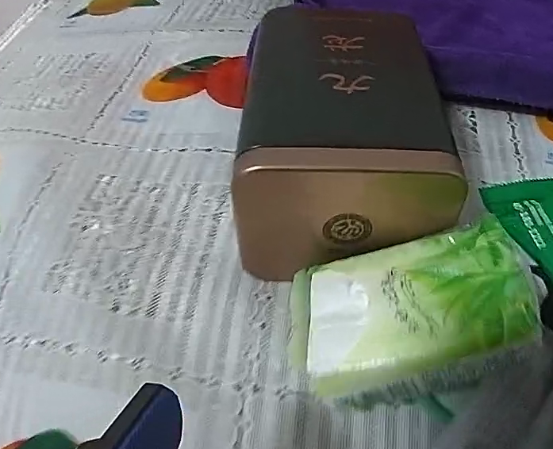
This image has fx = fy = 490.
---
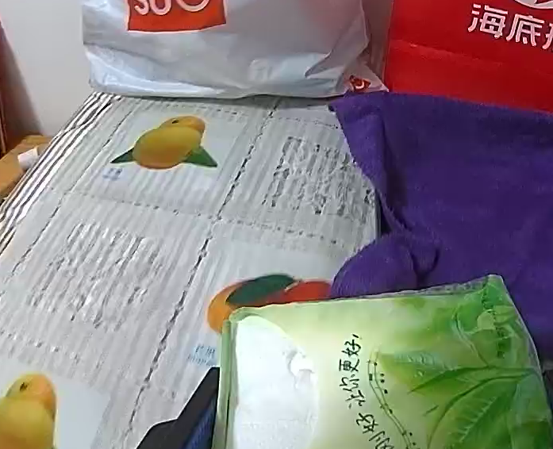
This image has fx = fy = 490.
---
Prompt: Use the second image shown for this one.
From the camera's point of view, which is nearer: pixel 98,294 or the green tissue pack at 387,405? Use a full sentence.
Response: Between pixel 98,294 and the green tissue pack at 387,405, the one more in the foreground is the green tissue pack at 387,405.

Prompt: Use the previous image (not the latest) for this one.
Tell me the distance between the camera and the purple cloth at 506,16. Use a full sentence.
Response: The photo places the purple cloth at 506,16 at a depth of 35.2 cm.

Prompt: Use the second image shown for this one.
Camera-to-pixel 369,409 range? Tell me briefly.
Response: The camera is separated from pixel 369,409 by 9.6 cm.

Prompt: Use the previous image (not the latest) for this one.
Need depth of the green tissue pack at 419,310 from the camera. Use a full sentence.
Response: The green tissue pack at 419,310 has a depth from the camera of 14.4 cm.

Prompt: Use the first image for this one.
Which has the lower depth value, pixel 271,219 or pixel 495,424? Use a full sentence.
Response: Between pixel 271,219 and pixel 495,424, the one that comes first in depth is pixel 495,424.

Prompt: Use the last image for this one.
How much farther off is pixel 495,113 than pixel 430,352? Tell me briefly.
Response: The extra depth of pixel 495,113 over pixel 430,352 is 25.4 cm.

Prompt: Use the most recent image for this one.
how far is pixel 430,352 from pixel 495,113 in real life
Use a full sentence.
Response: Measured in 3D, the distance from pixel 495,113 to pixel 430,352 is 31.3 cm.

